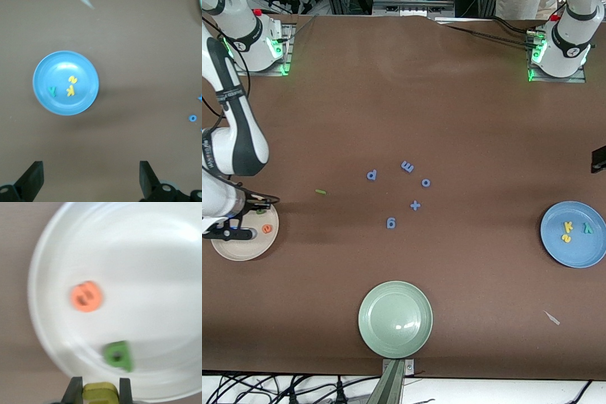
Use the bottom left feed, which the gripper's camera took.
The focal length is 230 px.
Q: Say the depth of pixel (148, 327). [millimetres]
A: 210 mm
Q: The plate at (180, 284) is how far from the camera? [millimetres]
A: 195 mm
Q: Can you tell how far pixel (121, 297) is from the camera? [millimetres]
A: 202 mm
